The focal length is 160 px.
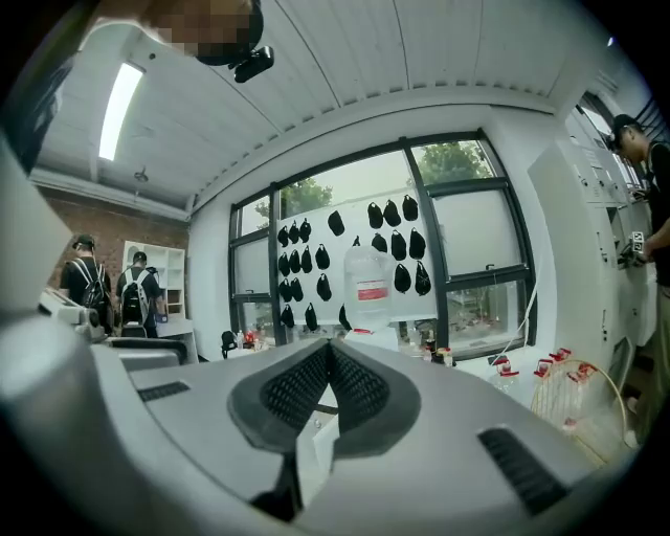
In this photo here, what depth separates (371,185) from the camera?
59.86 inches

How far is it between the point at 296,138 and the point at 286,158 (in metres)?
0.28

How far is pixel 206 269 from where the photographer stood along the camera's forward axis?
6.636 ft

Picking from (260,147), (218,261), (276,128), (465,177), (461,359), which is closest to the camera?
(461,359)

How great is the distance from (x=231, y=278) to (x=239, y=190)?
51.98 inches

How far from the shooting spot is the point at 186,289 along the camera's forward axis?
89.80 inches

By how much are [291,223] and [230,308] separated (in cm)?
156.6

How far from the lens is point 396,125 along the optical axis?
3.936ft

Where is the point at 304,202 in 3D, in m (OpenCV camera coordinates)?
(-0.362, -0.754, 1.830)

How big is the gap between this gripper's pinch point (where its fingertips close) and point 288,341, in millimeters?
1954

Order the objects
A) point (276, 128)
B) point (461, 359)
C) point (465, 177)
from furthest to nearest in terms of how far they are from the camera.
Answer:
point (276, 128) > point (465, 177) > point (461, 359)

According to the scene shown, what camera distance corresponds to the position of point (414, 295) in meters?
1.29

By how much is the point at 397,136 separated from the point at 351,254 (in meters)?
1.48

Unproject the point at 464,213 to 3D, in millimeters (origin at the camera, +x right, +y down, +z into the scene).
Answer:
(1150, -456, 1130)

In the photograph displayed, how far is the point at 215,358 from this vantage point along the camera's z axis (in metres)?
1.84

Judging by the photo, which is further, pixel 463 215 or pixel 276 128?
pixel 276 128

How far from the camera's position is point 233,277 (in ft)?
7.01

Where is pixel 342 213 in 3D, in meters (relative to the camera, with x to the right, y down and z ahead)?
(0.092, -0.537, 1.596)

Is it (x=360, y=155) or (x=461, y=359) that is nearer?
(x=461, y=359)

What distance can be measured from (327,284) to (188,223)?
121.63 inches

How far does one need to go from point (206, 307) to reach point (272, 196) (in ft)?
6.23

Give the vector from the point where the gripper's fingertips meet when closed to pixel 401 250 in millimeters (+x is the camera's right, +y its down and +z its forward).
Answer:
(609, -177, 1239)

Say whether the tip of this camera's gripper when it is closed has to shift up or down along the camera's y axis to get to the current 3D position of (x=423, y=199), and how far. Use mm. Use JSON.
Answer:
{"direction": "up", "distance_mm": 637}

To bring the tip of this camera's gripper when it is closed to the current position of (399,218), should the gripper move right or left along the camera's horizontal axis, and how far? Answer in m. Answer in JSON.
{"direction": "right", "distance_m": 0.612}

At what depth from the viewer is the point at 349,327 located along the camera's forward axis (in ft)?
4.79

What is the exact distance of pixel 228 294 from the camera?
2103 millimetres
